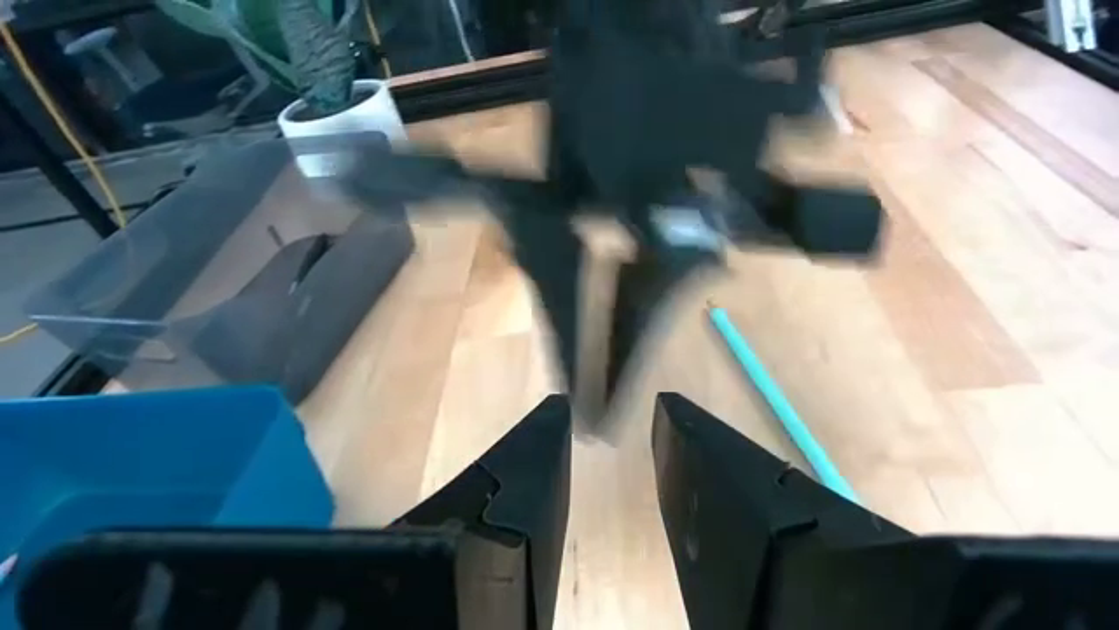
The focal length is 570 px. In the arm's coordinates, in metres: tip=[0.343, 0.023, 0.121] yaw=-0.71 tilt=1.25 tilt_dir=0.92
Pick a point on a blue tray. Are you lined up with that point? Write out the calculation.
Blue tray: at (158, 464)
Spot straight below the gripper: below the image
Offset right in the image ~ -0.234 m
Offset up in the image ~ 0.096 m
Image right, in the arm's axes = (cos(yaw), sin(yaw)) = (cos(-0.71), sin(-0.71)) = (0.758, -0.652)
Image up, in the arm's axes = (-sin(yaw), cos(yaw)) = (0.652, 0.758)
Move = offset right * image right + offset up * image up = -0.234 * (0.758, -0.652) + 0.096 * (0.652, 0.758) = (-0.115, 0.225) m
Target = tip + move = (0.343, 0.023) + (-0.115, 0.225) = (0.228, 0.248) m
Distance to move = sqrt((-0.115)**2 + 0.225**2) = 0.253 m
Lined up (within 0.02 m)? 0.253 >= 0.02, so no
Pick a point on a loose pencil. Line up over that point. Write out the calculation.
Loose pencil: at (780, 403)
Spot straight below the gripper: below the image
Offset right in the image ~ 0.067 m
Offset up in the image ~ 0.105 m
Image right, in the arm's axes = (cos(yaw), sin(yaw)) = (cos(-0.71), sin(-0.71)) = (0.758, -0.652)
Image up, in the arm's axes = (-sin(yaw), cos(yaw)) = (0.652, 0.758)
Move = offset right * image right + offset up * image up = 0.067 * (0.758, -0.652) + 0.105 * (0.652, 0.758) = (0.119, 0.036) m
Target = tip + move = (0.343, 0.023) + (0.119, 0.036) = (0.462, 0.059) m
Distance to move = sqrt(0.119**2 + 0.036**2) = 0.124 m
Lined up already (within 0.02 m)? 0.124 >= 0.02, so no
